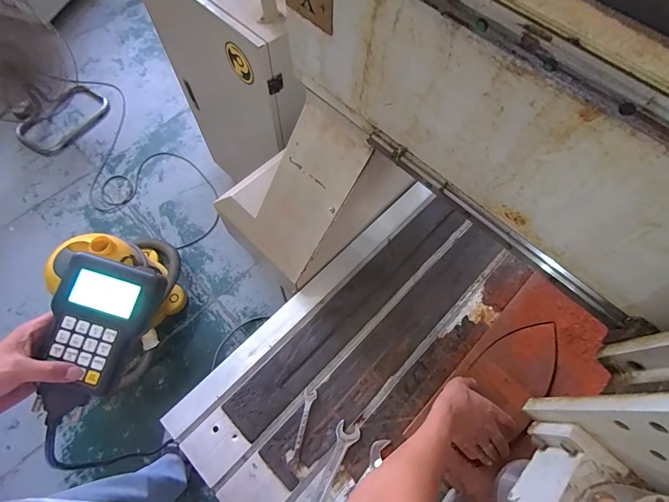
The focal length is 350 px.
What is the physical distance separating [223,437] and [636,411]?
580 mm

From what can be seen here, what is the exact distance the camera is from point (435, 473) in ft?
1.352

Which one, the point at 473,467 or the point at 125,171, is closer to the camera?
the point at 473,467

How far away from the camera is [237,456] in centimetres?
60.4

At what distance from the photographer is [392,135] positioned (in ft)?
1.511

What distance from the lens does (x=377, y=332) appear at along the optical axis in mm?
694

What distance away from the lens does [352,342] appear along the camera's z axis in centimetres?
68.4

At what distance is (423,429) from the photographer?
47.1 centimetres

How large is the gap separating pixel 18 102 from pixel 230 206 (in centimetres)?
185.4

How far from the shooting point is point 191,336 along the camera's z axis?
141.3cm

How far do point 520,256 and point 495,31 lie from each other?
0.797ft

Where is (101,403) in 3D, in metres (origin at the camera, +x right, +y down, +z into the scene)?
(-0.849, 0.554, 1.288)

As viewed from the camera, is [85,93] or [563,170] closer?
[563,170]

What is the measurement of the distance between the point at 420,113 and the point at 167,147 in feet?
5.533

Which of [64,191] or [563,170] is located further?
[64,191]

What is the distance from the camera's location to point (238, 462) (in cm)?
60.1

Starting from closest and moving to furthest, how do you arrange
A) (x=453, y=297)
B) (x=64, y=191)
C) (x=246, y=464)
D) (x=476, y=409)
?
(x=476, y=409), (x=246, y=464), (x=453, y=297), (x=64, y=191)

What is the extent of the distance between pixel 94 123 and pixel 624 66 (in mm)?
2221

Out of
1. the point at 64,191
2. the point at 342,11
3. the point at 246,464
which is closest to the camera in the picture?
the point at 342,11

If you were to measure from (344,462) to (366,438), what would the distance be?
0.175 ft

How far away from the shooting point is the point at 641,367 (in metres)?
0.348

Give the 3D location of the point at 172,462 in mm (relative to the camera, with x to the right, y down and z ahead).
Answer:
(-504, 656, 1100)

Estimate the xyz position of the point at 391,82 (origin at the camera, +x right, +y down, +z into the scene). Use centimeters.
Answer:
(6.4, -19.1, 40.1)
